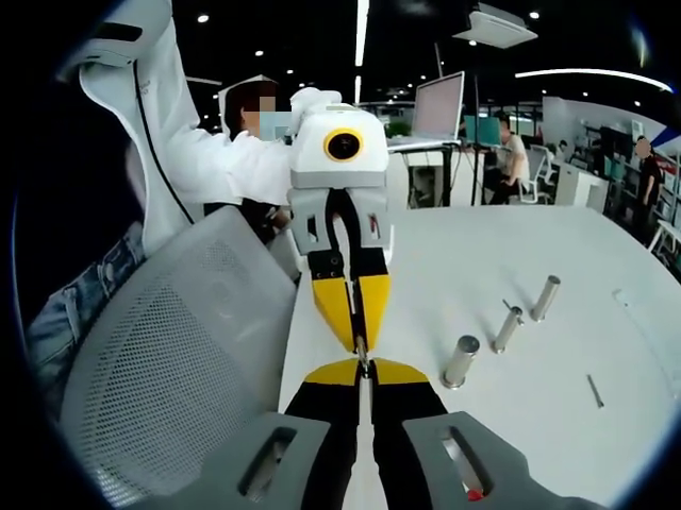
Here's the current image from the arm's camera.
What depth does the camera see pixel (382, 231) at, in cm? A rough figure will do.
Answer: about 17 cm
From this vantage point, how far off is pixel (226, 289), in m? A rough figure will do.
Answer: about 0.25 m
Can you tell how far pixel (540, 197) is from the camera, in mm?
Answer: about 2385 mm
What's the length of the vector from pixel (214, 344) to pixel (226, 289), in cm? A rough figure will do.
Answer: about 7 cm
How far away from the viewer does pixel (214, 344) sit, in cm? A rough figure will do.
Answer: about 21 cm
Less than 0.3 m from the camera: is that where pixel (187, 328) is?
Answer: yes
